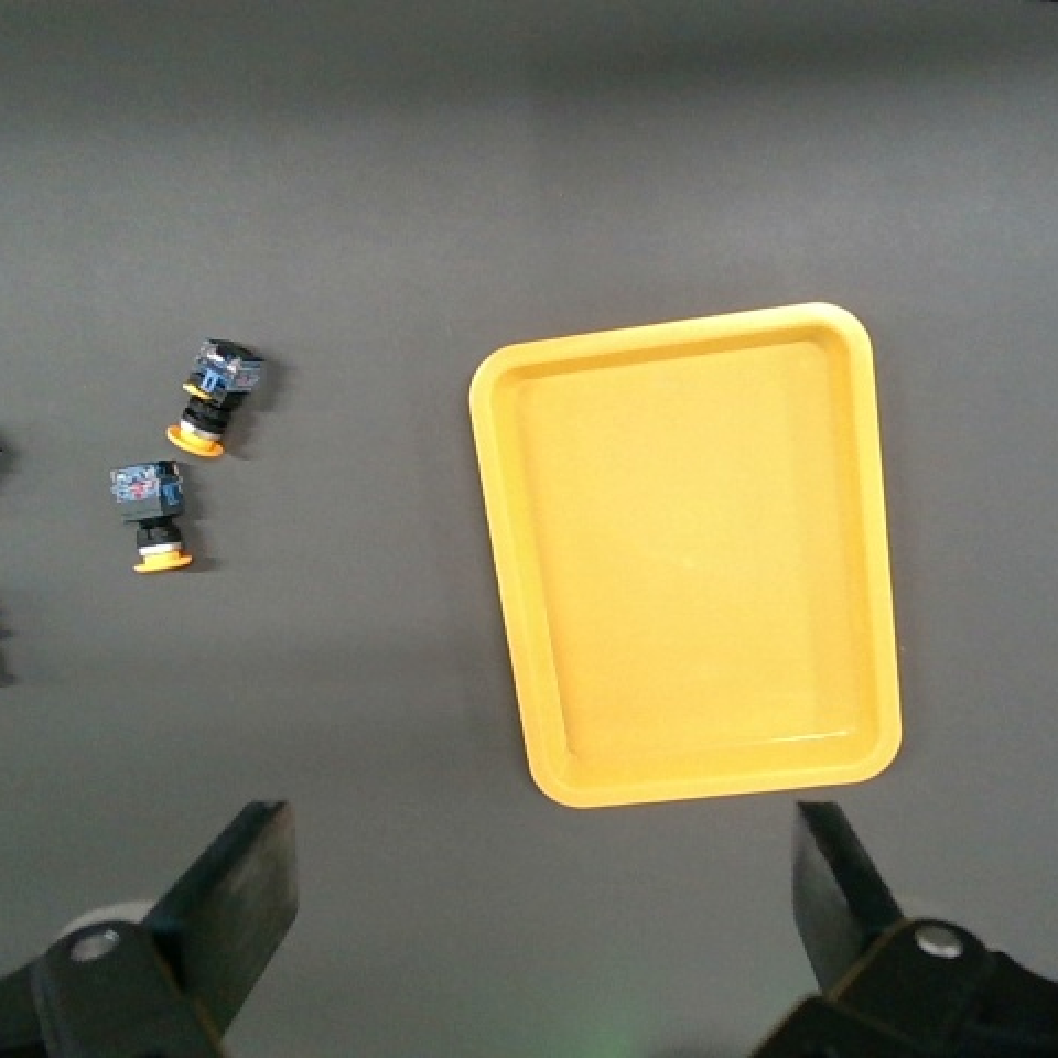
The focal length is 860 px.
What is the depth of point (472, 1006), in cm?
69.5
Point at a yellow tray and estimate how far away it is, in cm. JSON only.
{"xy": [682, 472], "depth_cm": 59.8}
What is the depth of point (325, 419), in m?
0.614
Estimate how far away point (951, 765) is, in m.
0.625
